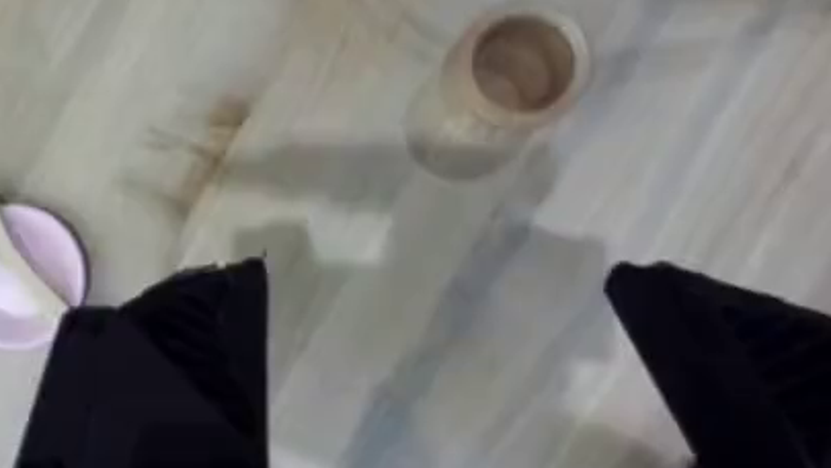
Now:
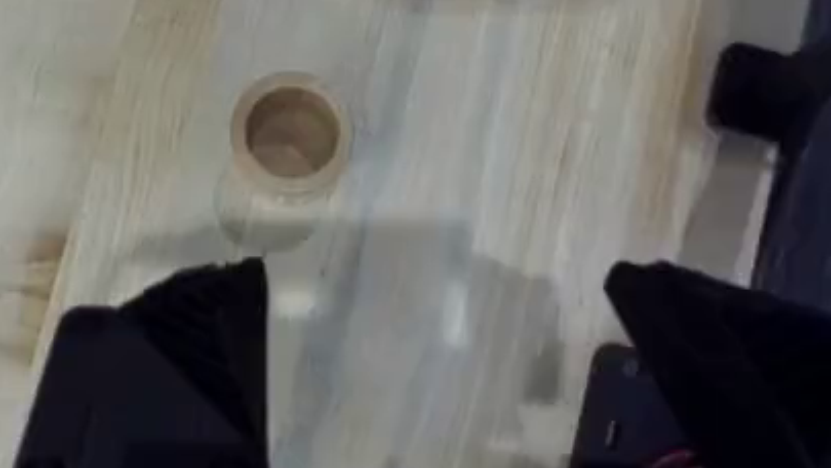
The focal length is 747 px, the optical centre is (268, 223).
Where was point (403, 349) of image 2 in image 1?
[555, 313]
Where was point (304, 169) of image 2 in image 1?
[513, 104]
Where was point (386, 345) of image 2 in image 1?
[540, 304]
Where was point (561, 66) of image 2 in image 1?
[820, 67]
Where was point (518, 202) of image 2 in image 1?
[725, 198]
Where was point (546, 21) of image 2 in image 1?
[820, 14]
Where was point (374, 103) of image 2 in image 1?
[602, 55]
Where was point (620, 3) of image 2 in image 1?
out of view
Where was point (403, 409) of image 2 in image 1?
[538, 371]
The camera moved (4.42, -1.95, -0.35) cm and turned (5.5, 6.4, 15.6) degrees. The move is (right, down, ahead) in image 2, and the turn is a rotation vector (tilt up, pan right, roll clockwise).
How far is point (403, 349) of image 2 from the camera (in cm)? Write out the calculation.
Match in image 1: (555, 313)
Lens distortion: small
Without the rotation = (555, 313) rotated by (-5.5, -6.4, -15.6) degrees = (489, 313)
Shift in x = 489 − 403 = 86 px
Pixels from centre = 489 − 268 = 221 px
Depth = (focal length × move right − pixels from centre × move ahead) / shift = (747 × 4.42 − 221 × (-0.35)) / 86 = (3301.74 − (-77.35)) / 86 = 3379.09 / 86 = 39.3 cm
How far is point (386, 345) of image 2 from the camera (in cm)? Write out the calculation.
Match in image 1: (540, 304)
Lens distortion: small
Without the rotation = (540, 304) rotated by (-5.5, -6.4, -15.6) degrees = (473, 309)
Shift in x = 473 − 386 = 87 px
Pixels from centre = 473 − 268 = 205 px
Depth = (focal length × move right − pixels from centre × move ahead) / shift = (747 × 4.42 − 205 × (-0.35)) / 87 = (3301.74 − (-71.75)) / 87 = 3373.49 / 87 = 38.8 cm
